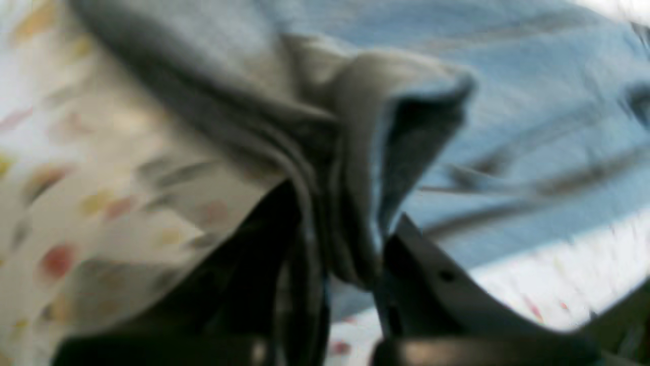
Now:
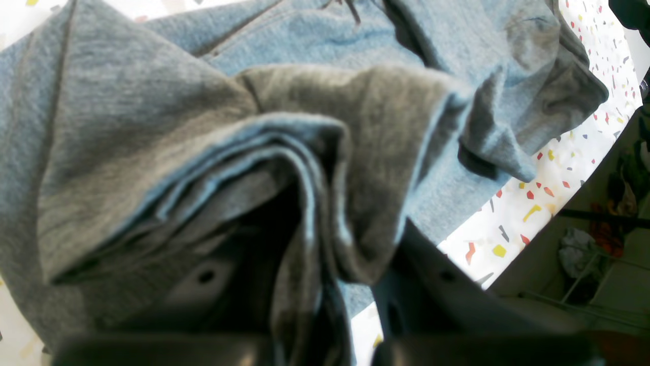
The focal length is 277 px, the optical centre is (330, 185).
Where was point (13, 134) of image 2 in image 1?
[498, 16]
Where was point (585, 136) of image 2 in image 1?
out of view
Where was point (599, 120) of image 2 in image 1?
out of view
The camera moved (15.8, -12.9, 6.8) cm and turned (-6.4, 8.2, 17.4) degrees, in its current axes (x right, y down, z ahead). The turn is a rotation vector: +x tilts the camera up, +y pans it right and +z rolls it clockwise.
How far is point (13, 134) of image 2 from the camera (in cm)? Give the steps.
Same point in image 1: (498, 16)
Lens distortion: too large to triangulate
Depth by eye ≈ 9.8 cm
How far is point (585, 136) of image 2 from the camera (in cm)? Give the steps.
Same point in image 1: out of view, so can't triangulate
Depth by eye ≈ 33.4 cm
